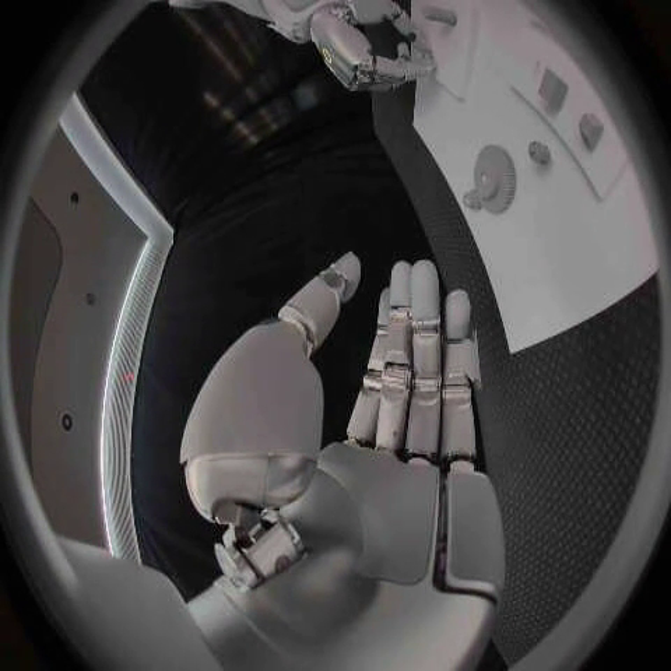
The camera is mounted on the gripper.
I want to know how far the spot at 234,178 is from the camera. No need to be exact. 50 inches.
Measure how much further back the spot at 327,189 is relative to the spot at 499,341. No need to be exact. 34 inches.
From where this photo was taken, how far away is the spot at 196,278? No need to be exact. 43 inches.
